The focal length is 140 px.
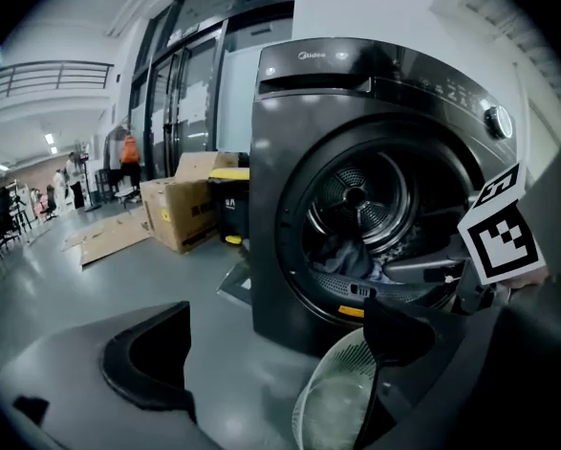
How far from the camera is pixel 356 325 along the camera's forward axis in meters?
0.307

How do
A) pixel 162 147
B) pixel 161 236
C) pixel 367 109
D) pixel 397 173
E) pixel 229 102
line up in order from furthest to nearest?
pixel 162 147, pixel 229 102, pixel 161 236, pixel 397 173, pixel 367 109

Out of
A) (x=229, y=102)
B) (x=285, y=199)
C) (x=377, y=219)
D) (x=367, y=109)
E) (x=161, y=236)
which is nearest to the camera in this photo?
(x=367, y=109)

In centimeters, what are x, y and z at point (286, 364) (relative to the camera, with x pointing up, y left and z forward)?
(-48.3, -2.5, 38.1)

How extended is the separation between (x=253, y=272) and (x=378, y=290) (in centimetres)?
33.1

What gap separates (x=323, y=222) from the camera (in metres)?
0.750

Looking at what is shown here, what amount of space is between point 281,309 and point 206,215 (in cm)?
94.2

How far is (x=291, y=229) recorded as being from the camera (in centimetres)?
29.3

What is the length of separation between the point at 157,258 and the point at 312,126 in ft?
3.669

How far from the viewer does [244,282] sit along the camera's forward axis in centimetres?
71.5

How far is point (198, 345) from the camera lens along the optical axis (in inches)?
15.33

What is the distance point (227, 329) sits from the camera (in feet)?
1.561

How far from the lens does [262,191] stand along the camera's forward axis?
0.902 ft

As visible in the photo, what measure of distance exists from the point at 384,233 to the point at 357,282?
1.448 feet

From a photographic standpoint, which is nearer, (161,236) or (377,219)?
(377,219)

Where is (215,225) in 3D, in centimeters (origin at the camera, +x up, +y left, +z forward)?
(-0.1, 54.8, 115.4)

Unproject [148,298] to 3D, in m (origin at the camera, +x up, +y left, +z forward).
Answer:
(-0.356, 0.648, 0.505)

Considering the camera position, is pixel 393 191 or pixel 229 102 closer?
pixel 393 191

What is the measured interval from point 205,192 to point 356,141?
104.1 centimetres

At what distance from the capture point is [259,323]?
1.427ft

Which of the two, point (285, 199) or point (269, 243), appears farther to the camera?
point (269, 243)

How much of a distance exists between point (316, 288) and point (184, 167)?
54.45 inches

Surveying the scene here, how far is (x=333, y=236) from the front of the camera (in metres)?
0.415
